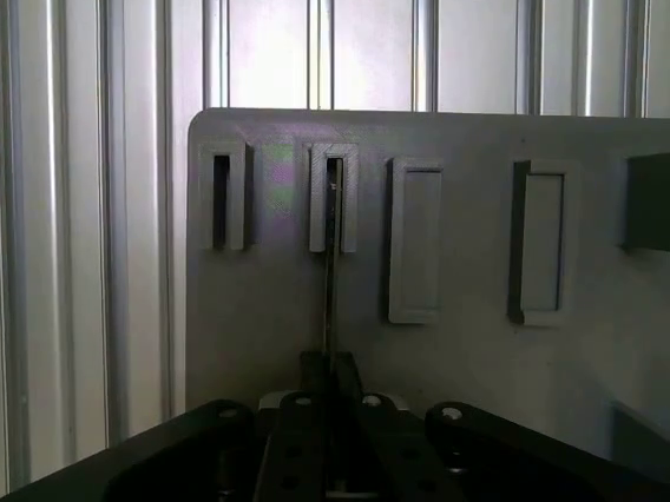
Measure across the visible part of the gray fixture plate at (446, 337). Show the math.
Physical span: about 16.5 cm
Edges: (187, 264), (634, 274)
Span in the image = sqrt((634 - 187)^2 + (274 - 264)^2) = 447 px
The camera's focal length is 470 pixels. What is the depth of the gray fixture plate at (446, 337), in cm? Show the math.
Depth = focal length * physical span / span in the image = 470 * 16.5 / 447 = 17.3 cm
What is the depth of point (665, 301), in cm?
17.1
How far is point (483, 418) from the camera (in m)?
0.099
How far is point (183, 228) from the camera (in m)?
0.178
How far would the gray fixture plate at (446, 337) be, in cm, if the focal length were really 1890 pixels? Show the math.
Depth = focal length * physical span / span in the image = 1890 * 16.5 / 447 = 69.8 cm
